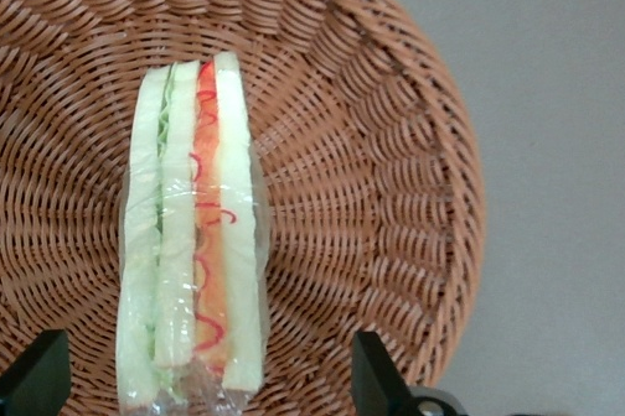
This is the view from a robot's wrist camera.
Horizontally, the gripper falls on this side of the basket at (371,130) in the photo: left
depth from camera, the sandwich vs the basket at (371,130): closer
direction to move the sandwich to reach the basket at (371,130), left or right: right
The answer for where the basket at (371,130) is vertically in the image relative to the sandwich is up.
